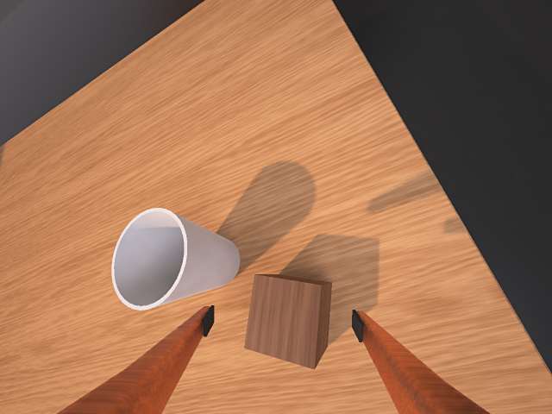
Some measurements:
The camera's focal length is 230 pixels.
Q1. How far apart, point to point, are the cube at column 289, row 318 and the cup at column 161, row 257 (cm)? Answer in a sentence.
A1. The segment joining the cube at column 289, row 318 and the cup at column 161, row 257 has a length of 14.9 centimeters.

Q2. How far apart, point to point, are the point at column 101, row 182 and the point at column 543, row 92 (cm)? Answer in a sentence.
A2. The segment joining the point at column 101, row 182 and the point at column 543, row 92 has a length of 123.0 centimeters.

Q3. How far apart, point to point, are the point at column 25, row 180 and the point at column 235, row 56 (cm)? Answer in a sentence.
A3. The segment joining the point at column 25, row 180 and the point at column 235, row 56 has a length of 54.4 centimeters.

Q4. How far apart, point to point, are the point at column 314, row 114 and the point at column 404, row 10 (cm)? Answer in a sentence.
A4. The segment joining the point at column 314, row 114 and the point at column 404, row 10 has a length of 110.9 centimeters.

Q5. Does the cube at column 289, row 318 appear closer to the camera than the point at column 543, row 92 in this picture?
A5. Yep

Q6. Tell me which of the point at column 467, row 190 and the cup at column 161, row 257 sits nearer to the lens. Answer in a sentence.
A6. When the point at column 467, row 190 and the cup at column 161, row 257 are compared by distance to the camera, the closer is the cup at column 161, row 257.

